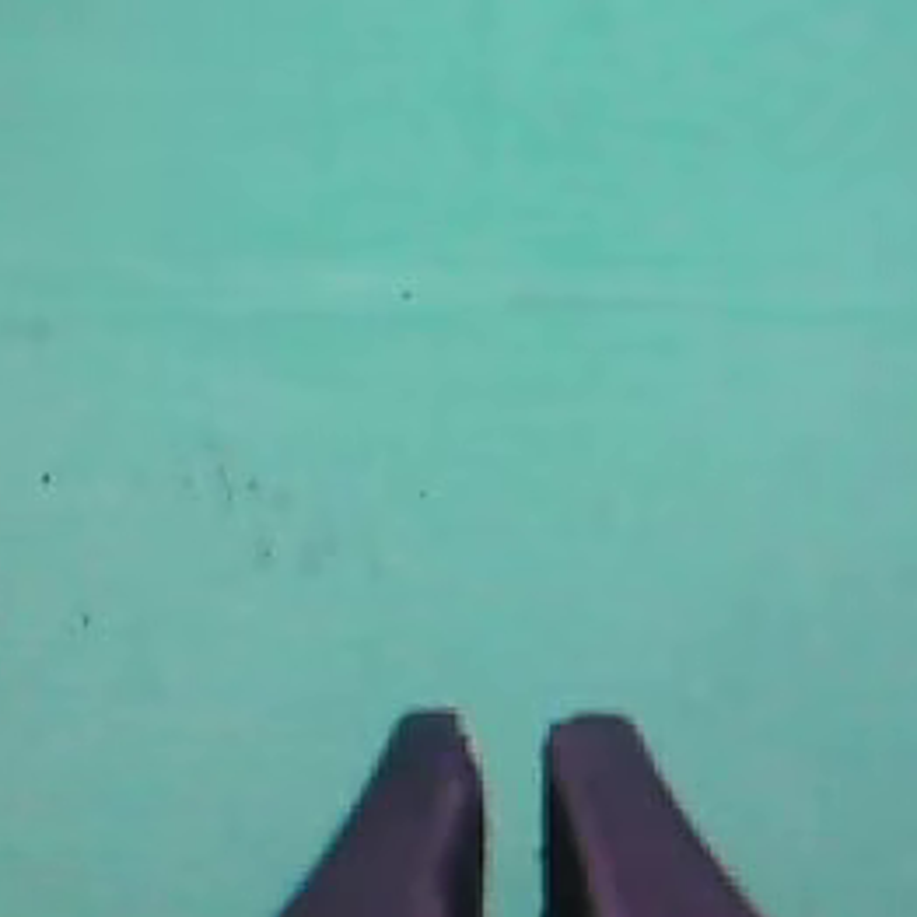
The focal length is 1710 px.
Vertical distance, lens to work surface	0.238 m
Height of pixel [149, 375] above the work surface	0.000 m
